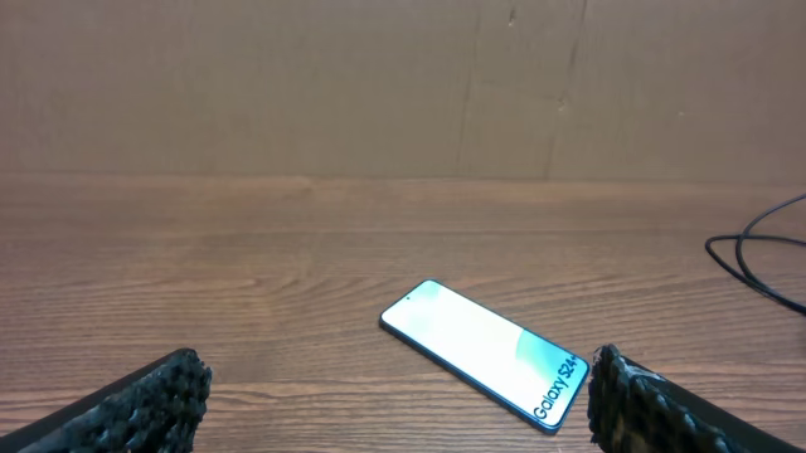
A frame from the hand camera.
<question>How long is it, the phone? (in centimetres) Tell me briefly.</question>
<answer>Looks like 15.9 cm.</answer>
